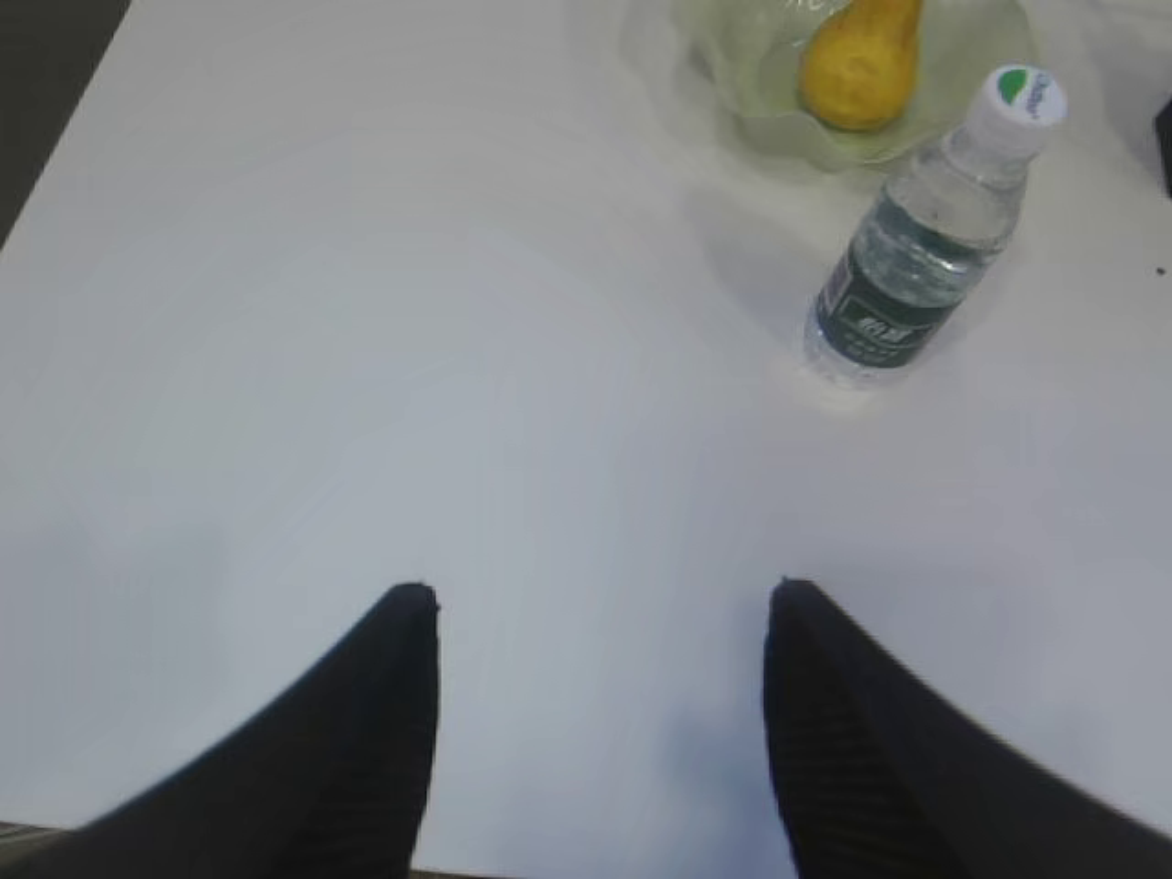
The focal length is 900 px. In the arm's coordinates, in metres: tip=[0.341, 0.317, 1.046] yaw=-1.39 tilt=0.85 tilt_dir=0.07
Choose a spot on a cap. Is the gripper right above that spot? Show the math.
Cap: at (1019, 105)
Spot straight below the gripper: (502, 798)
Offset right in the image ≈ 0.162 m
Offset up in the image ≈ 0.220 m
Image right, in the arm's axes = (cos(yaw), sin(yaw)) = (cos(-1.39), sin(-1.39)) = (0.180, -0.984)
Image up, in the arm's axes = (-sin(yaw), cos(yaw)) = (0.984, 0.180)
Move = offset right × image right + offset up × image up = 0.162 × (0.180, -0.984) + 0.220 × (0.984, 0.180) = (0.246, -0.120) m
Target = tip + move = (0.341, 0.317) + (0.246, -0.120) = (0.587, 0.197) m
Distance to move = √(0.246² + (-0.120)²) = 0.274 m
Lined up (within 0.02 m)? 0.274 ≥ 0.02, so no
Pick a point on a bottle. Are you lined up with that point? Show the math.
Bottle: at (942, 220)
Spot straight below the gripper: (502, 798)
Offset right in the image ≈ 0.158 m
Offset up in the image ≈ 0.210 m
Image right, in the arm's axes = (cos(yaw), sin(yaw)) = (cos(-1.39), sin(-1.39)) = (0.180, -0.984)
Image up, in the arm's axes = (-sin(yaw), cos(yaw)) = (0.984, 0.180)
Move = offset right × image right + offset up × image up = 0.158 × (0.180, -0.984) + 0.210 × (0.984, 0.180) = (0.235, -0.118) m
Target = tip + move = (0.341, 0.317) + (0.235, -0.118) = (0.576, 0.199) m
Distance to move = √(0.235² + (-0.118)²) = 0.263 m
Lined up (within 0.02 m)? 0.263 ≥ 0.02, so no
